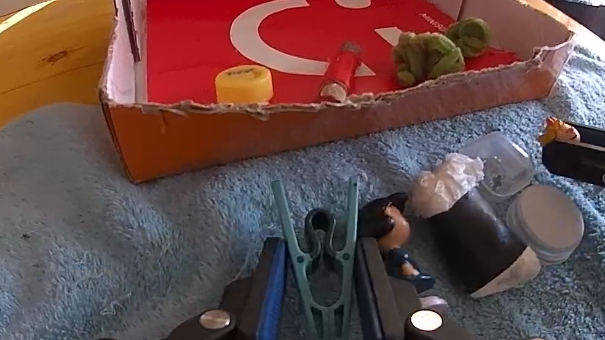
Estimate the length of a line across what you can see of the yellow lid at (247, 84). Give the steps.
Physical size ~ 2.9 cm
Endpoints: (214, 84), (272, 84)
Apparent size = 272 - 214 = 58 px
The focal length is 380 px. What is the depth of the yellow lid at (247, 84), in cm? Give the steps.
Depth = focal length * physical size / apparent size = 380 * 2.9 / 58 = 19.0 cm
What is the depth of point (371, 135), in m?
0.191
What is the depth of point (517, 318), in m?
0.123
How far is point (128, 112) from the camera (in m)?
0.125
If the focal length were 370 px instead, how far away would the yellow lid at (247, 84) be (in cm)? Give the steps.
Depth = focal length * physical size / apparent size = 370 * 2.9 / 58 = 18.5 cm
